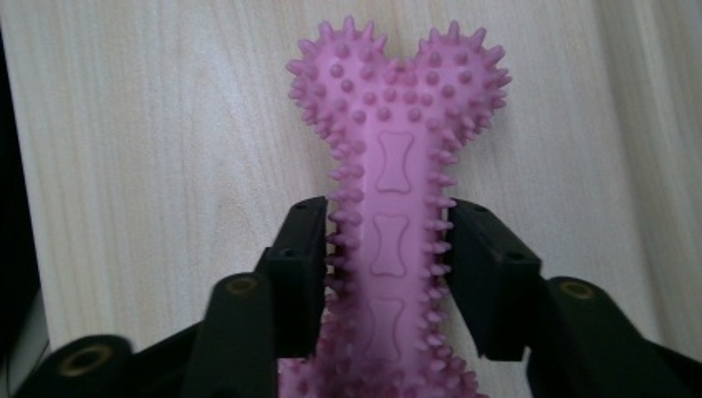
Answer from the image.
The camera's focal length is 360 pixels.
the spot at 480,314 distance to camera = 2.9 inches
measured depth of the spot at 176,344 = 2.4 inches
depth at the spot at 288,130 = 4.7 inches
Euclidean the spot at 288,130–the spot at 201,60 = 1.5 inches
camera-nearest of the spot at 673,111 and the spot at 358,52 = The spot at 358,52
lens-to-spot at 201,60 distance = 4.8 inches
